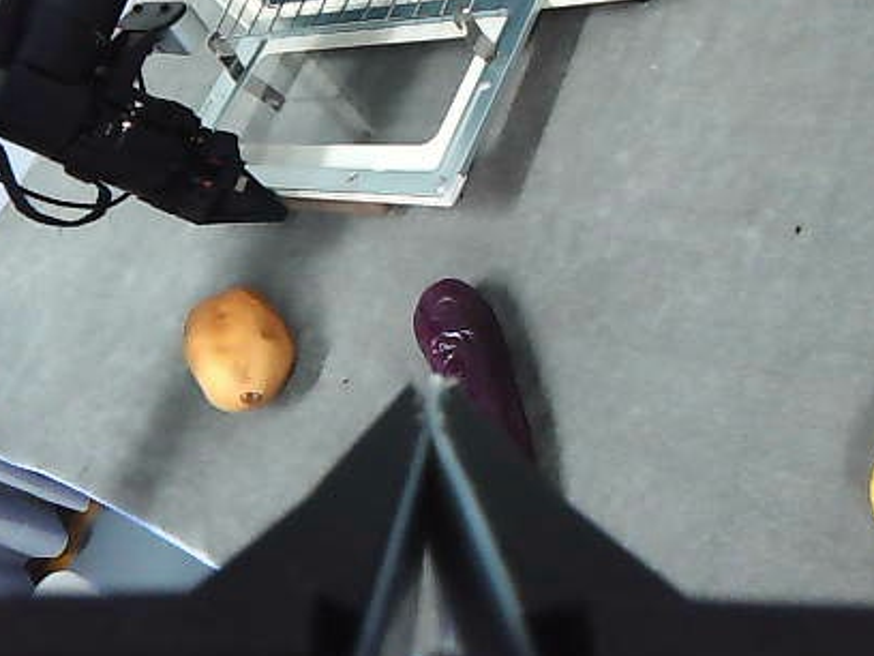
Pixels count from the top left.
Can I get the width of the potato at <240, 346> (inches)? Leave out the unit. 2.6
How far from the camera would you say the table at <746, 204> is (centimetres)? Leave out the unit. 49.9
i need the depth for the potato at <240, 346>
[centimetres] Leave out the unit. 59.1
